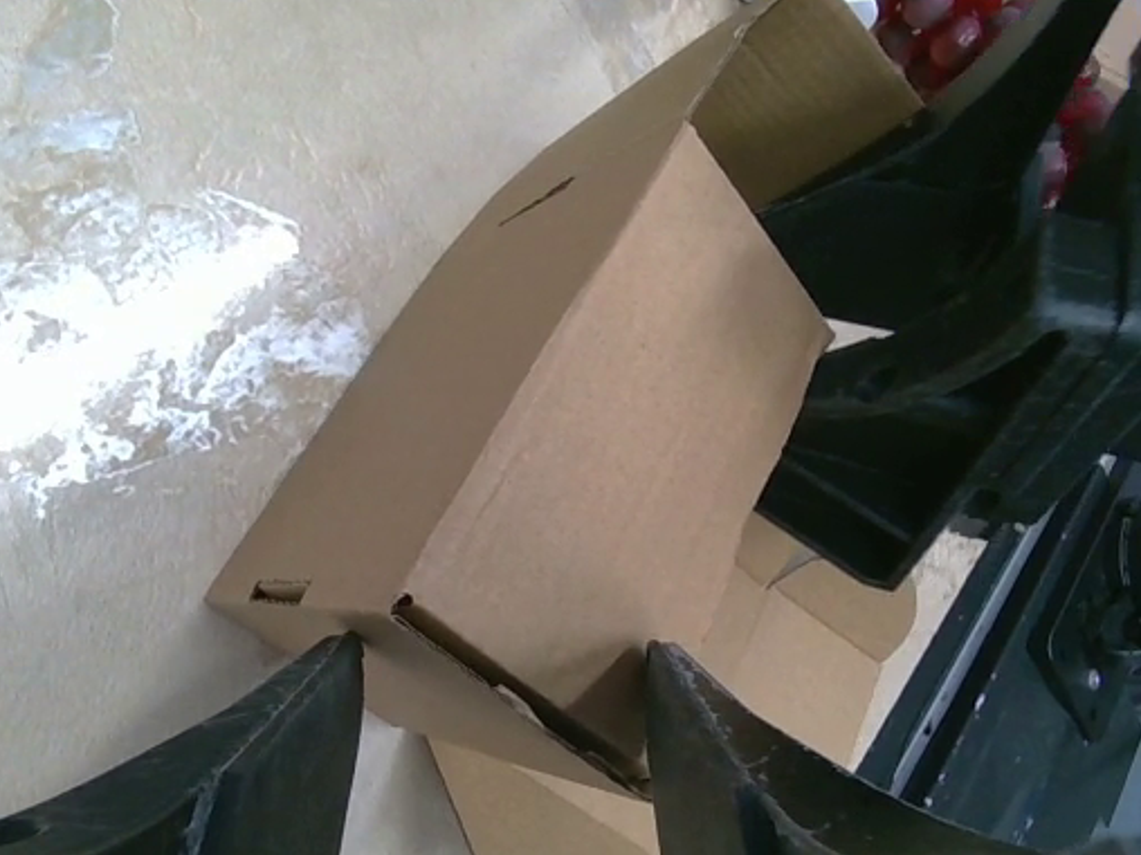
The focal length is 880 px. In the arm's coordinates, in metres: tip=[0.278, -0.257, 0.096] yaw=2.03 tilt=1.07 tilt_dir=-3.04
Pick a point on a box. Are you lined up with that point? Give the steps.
Box: pixel (517, 503)
Going straight down, the gripper lands at: (500, 656)
Offset right in the picture: about -0.006 m
Offset up in the picture: about 0.024 m
Picture right, in the arm's axes = (cos(yaw), sin(yaw)) = (cos(2.03), sin(2.03)) = (-0.443, 0.896)
Picture up, in the arm's axes = (-sin(yaw), cos(yaw)) = (-0.896, -0.443)
Move = offset right * picture right + offset up * picture up = -0.006 * (-0.443, 0.896) + 0.024 * (-0.896, -0.443) = (-0.019, -0.016) m
New position = tip + move = (0.278, -0.257) + (-0.019, -0.016) = (0.259, -0.273) m
Length of the move = sqrt((-0.019)^2 + (-0.016)^2) = 0.025 m
Lined up (within 0.02 m)? 0.025 >= 0.02, so no
